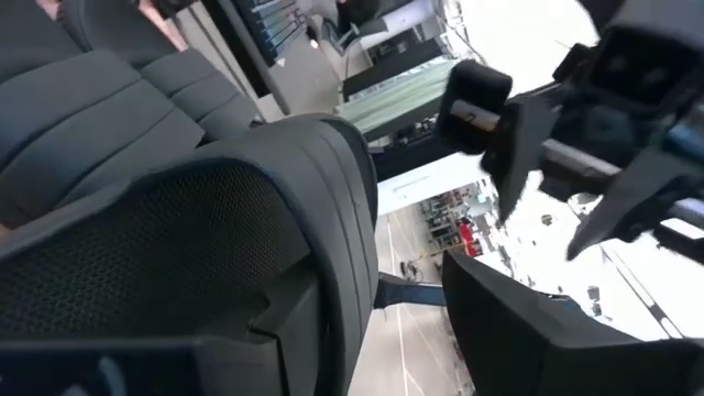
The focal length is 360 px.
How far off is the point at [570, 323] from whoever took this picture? About 6.2cm
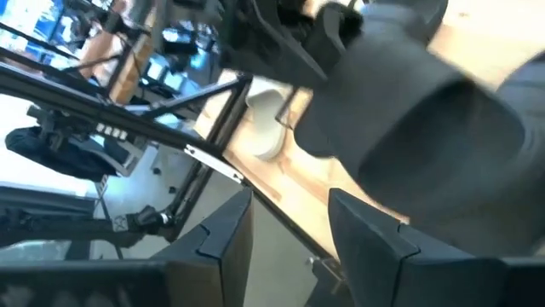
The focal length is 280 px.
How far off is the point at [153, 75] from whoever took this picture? About 257.6cm
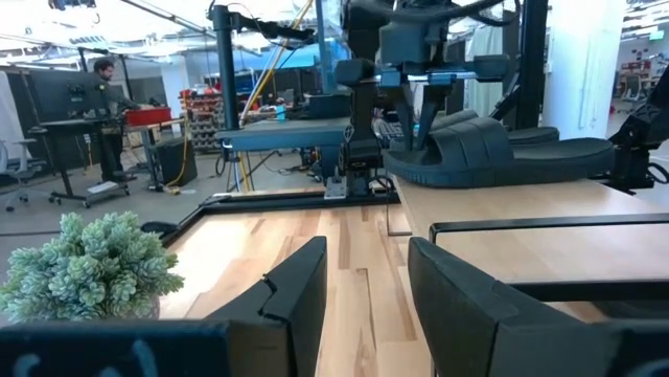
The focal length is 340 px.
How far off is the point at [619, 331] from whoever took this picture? About 3.5cm
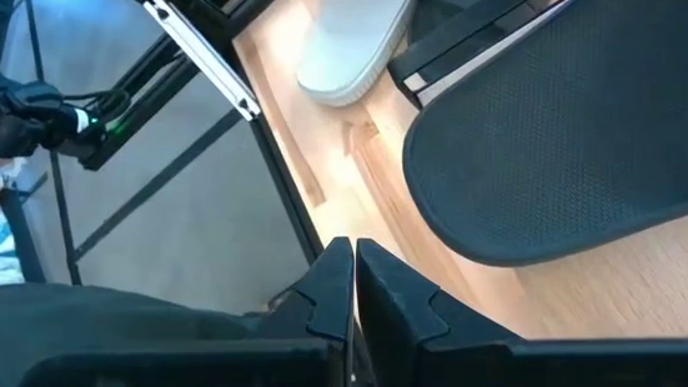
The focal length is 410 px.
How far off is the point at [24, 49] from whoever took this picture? About 255.7cm
